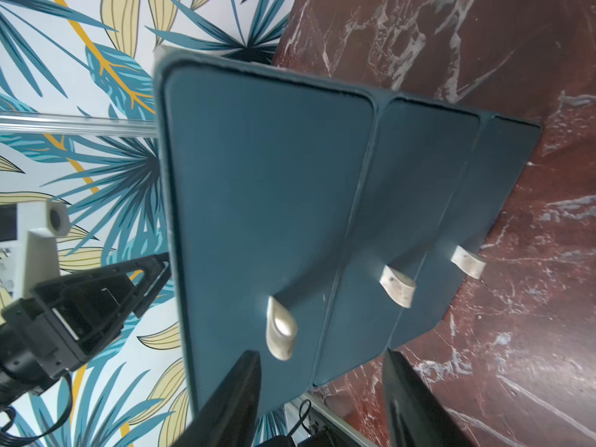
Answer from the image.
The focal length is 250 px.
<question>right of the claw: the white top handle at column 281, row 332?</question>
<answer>no</answer>
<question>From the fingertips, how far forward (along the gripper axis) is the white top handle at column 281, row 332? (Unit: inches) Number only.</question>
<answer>0.5</answer>
